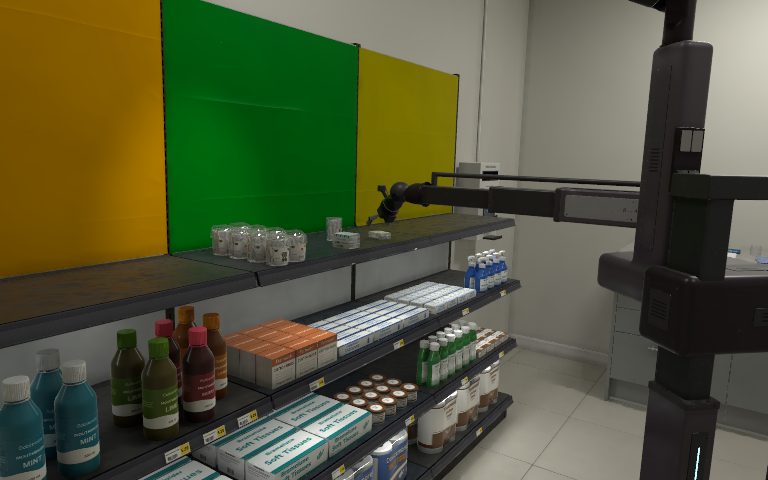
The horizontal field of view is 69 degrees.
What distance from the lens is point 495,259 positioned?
8.987 ft

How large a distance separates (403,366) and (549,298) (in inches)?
73.50

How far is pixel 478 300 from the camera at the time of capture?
248.6 cm

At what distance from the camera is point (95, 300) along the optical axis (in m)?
1.115

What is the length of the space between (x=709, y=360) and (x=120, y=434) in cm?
127.1

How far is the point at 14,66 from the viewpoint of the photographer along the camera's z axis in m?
1.235

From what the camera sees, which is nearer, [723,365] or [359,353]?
[359,353]

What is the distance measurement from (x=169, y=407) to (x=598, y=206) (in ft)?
3.849

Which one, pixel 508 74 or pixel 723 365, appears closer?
pixel 723 365

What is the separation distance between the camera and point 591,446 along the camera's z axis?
276.7 centimetres

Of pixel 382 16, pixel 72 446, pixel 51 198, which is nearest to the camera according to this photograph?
pixel 72 446

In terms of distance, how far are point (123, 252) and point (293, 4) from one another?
108.8 cm

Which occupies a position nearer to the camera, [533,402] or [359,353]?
[359,353]

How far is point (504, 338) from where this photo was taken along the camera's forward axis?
289.5 centimetres

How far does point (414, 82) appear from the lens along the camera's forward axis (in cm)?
262.2

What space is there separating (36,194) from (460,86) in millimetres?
2358

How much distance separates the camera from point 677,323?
1.135 meters

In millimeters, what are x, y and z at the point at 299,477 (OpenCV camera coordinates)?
(-246, 692, 1614)

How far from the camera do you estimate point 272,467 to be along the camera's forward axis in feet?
5.099

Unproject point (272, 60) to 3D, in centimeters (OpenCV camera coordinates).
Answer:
(-37.6, -60.5, 186.7)

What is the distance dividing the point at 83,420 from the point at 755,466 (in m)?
2.909

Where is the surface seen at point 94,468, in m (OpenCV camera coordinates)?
(-0.564, 0.445, 1.079)

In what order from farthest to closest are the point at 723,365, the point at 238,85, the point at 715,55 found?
the point at 715,55 → the point at 723,365 → the point at 238,85
